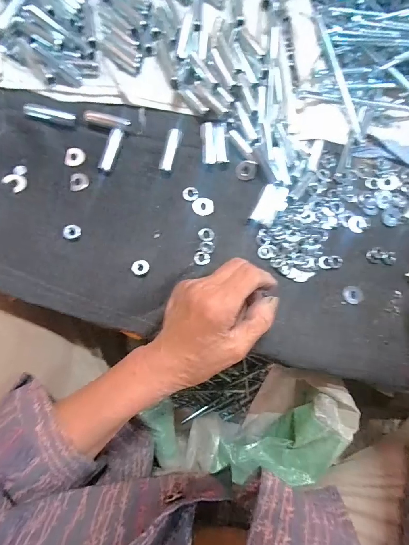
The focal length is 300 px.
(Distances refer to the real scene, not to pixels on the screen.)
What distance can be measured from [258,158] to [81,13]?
0.238 meters

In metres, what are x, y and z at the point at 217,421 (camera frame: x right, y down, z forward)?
(0.024, 0.283, 0.568)

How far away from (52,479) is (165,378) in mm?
114

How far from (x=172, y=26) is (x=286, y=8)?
4.96 inches

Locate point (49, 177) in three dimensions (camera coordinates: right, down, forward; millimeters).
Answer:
(-150, -91, 289)

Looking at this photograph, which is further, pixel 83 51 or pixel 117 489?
pixel 83 51

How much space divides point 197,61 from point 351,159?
0.632 feet

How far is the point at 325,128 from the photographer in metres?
0.317

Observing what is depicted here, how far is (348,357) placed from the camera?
0.296m

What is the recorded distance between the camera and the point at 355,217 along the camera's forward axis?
1.041 ft

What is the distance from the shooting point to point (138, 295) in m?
0.278

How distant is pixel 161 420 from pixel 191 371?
16.9 cm

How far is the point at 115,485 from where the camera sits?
8.93 inches

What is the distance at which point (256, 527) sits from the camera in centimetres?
19.5

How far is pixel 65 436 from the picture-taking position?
0.237 metres

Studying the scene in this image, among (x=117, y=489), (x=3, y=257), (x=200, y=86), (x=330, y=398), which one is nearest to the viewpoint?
(x=117, y=489)

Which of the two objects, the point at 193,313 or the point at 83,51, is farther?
the point at 83,51

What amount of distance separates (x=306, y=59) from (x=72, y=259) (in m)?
0.319

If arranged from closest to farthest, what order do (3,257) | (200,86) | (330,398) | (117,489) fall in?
1. (117,489)
2. (3,257)
3. (200,86)
4. (330,398)

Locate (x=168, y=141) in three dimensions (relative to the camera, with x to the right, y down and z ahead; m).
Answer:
(-0.036, -0.130, 0.297)

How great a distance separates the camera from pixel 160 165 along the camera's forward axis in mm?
297

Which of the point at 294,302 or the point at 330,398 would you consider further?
the point at 330,398

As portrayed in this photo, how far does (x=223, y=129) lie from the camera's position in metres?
0.303
